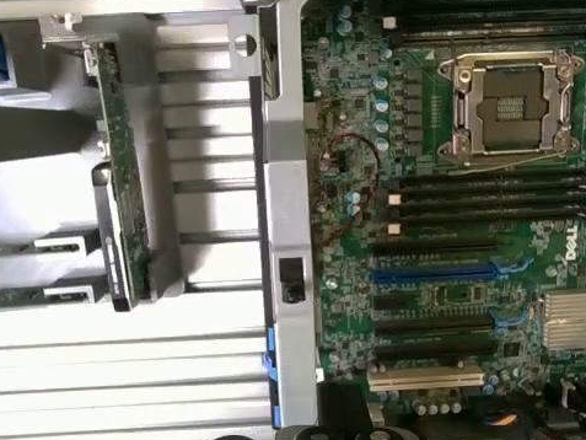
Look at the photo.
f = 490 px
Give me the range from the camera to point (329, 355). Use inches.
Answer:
14.5 in
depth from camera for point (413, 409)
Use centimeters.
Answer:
37.5 cm
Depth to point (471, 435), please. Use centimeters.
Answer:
36.0 cm
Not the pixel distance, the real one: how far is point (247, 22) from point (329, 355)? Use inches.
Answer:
10.1 in
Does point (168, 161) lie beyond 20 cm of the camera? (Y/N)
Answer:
Y
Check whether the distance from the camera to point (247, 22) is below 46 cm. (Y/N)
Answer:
Y
